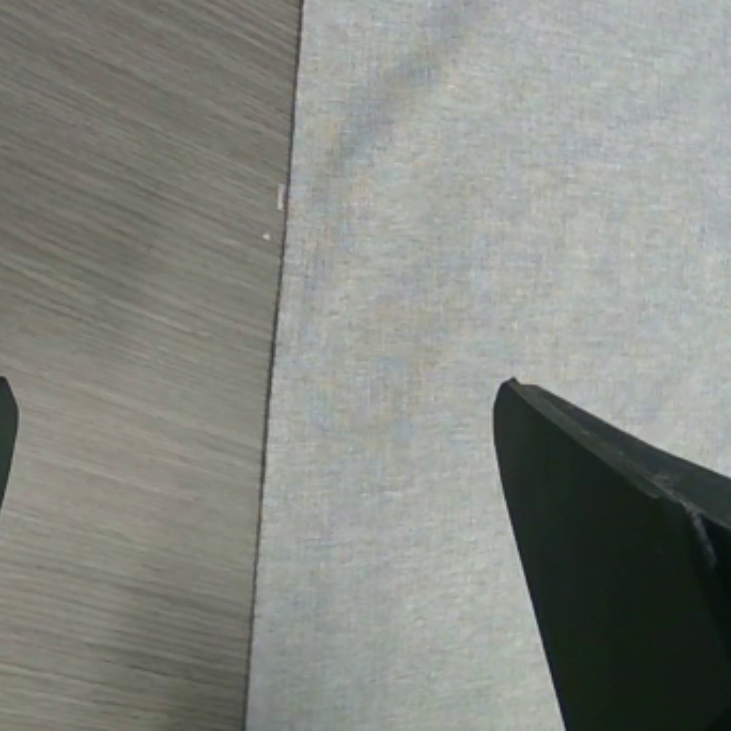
### What lateral correction lines the TCP up with the cloth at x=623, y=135? Roughly is fine. Tell me briefly.
Roughly 18 centimetres to the right.

### How deep is the cloth relative to the fingertips, in the gripper's pointing direction? Roughly is fine. Tell me briefly.
24 centimetres.

